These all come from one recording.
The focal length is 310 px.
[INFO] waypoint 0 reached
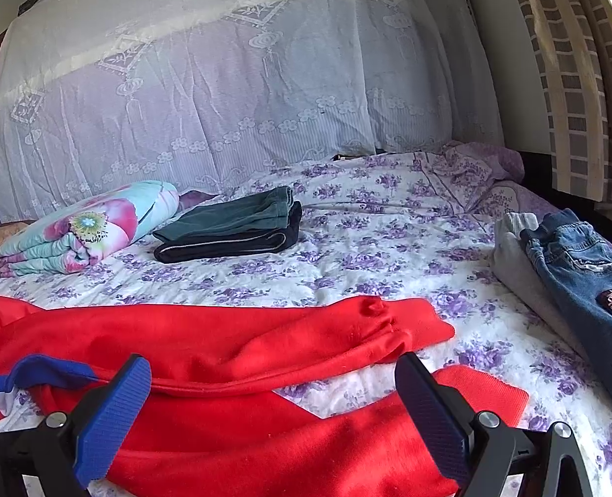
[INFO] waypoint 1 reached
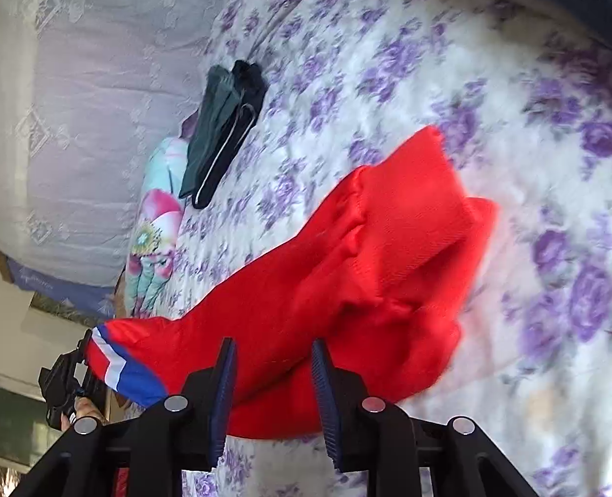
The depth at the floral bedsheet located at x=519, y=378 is 0.080 meters.
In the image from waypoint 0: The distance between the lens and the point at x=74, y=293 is 0.377 meters.
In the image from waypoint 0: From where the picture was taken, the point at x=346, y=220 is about 0.619 meters away.
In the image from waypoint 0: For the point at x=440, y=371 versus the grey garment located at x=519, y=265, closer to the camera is the point at x=440, y=371.
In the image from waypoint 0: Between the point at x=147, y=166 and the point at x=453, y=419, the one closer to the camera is the point at x=453, y=419.
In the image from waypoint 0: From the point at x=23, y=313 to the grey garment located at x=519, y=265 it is 0.562 meters.
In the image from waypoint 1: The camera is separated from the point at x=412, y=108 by 0.164 meters.
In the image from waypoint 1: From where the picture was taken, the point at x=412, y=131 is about 0.162 meters away.
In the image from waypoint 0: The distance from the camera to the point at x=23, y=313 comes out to 0.219 meters.
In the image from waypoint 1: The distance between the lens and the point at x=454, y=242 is 0.106 meters.
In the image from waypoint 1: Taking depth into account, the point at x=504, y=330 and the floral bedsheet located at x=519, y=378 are 0.019 meters apart.
